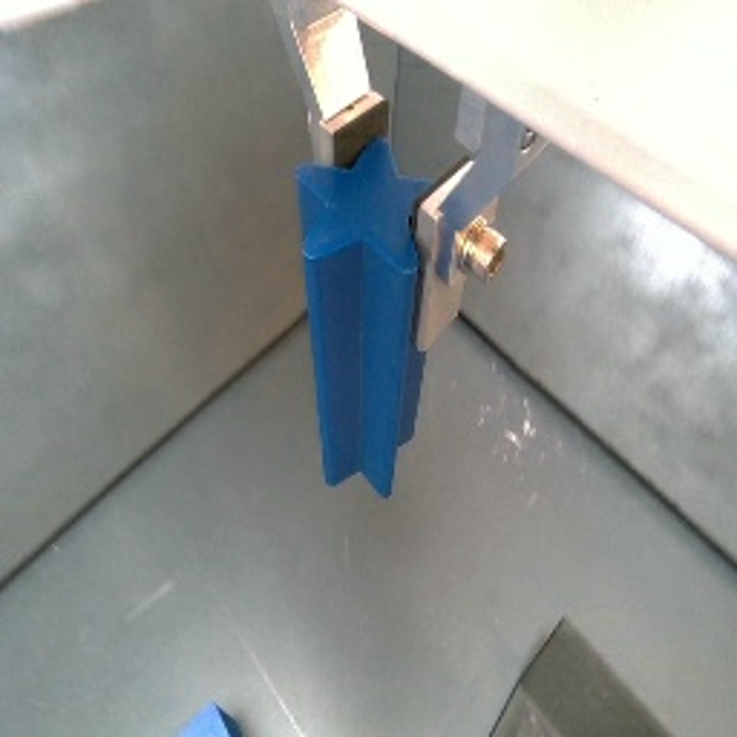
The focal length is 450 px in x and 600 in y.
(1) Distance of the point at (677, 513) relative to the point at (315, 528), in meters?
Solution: 0.252 meters
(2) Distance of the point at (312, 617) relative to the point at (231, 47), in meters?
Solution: 0.306 meters
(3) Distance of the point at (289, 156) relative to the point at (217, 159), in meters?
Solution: 0.058 meters
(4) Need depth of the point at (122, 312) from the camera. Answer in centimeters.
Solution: 30.2 centimeters
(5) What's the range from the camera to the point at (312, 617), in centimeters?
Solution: 27.7 centimeters
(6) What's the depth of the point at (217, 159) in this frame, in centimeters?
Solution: 33.1 centimeters
